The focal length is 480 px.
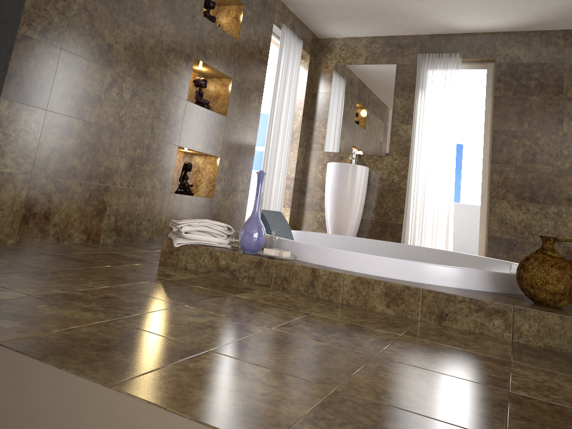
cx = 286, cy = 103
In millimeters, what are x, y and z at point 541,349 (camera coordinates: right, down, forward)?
(901, 867, 1703)

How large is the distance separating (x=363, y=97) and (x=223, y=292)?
398cm

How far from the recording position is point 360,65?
19.0 ft

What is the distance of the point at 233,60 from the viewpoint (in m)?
4.35

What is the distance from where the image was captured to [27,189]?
256 centimetres

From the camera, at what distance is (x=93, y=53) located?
293 centimetres

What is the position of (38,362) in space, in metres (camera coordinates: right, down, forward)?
(-0.50, 0.52, 0.98)

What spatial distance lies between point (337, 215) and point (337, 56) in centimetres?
198

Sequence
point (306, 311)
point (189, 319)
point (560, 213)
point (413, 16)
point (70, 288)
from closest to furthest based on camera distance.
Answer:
point (189, 319)
point (70, 288)
point (306, 311)
point (560, 213)
point (413, 16)

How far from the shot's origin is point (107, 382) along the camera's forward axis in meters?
0.92

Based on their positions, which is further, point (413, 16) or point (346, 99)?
point (346, 99)

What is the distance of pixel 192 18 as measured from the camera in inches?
149

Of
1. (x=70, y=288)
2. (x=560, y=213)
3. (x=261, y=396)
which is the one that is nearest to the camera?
(x=261, y=396)

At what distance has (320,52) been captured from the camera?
19.9 ft

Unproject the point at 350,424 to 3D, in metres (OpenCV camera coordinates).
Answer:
(0.12, 0.59, 0.88)

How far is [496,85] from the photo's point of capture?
5079mm

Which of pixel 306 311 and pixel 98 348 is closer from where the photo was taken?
pixel 98 348

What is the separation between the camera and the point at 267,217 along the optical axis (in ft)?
10.8

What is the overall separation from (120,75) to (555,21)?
13.6ft

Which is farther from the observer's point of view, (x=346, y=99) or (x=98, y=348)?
(x=346, y=99)

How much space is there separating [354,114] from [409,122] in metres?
0.64

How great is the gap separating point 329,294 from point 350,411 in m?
1.19

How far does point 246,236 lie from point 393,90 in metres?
3.58
